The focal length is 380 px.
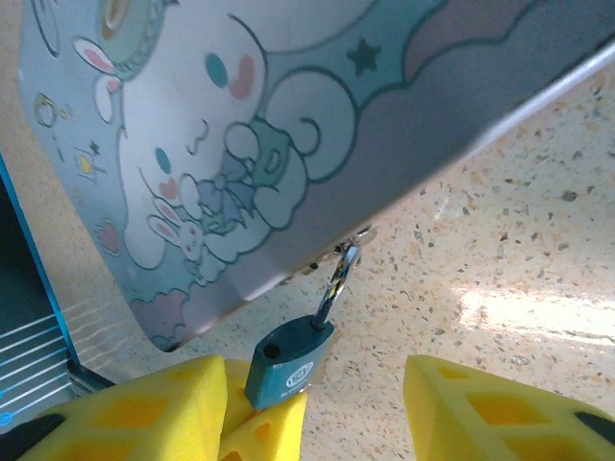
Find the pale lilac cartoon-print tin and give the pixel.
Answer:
(240, 144)

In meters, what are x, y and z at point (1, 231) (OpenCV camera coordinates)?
(-0.433, 0.002, 0.523)

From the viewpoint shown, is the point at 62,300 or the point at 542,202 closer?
the point at 542,202

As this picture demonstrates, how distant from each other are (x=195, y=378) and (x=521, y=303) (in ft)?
0.365

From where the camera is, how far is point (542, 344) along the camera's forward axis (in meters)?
0.130

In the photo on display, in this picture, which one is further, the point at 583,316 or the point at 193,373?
the point at 583,316

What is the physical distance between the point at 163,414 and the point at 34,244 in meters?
0.552

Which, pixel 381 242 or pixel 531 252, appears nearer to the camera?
pixel 531 252

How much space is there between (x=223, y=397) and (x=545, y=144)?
0.116 m

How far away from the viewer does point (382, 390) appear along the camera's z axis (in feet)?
0.594

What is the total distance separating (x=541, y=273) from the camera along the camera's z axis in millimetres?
123

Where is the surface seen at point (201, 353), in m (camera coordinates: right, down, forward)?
(-0.082, 0.094, 0.284)

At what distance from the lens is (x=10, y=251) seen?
530 mm

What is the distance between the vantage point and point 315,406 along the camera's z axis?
21.5 cm

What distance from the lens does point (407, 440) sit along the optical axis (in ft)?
0.591

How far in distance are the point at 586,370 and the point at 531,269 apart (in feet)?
0.125

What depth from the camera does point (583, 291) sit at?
0.118 m

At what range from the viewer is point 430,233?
14.3cm
